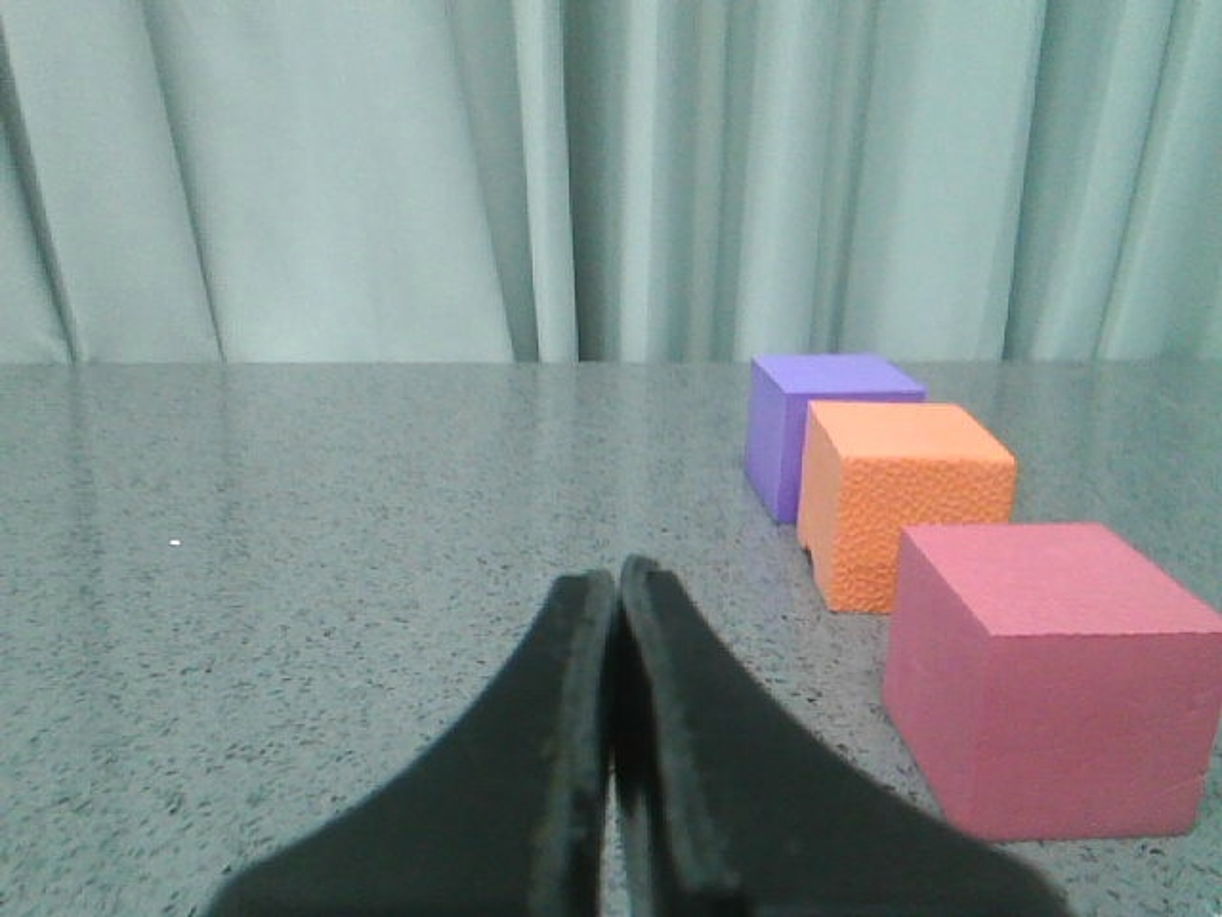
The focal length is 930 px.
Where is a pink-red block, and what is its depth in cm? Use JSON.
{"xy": [1054, 679], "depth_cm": 21.9}
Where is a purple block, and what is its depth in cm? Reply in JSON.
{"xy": [791, 381], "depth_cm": 40.7}
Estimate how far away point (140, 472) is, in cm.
45.4
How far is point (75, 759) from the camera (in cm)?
25.7
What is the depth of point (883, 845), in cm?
6.2
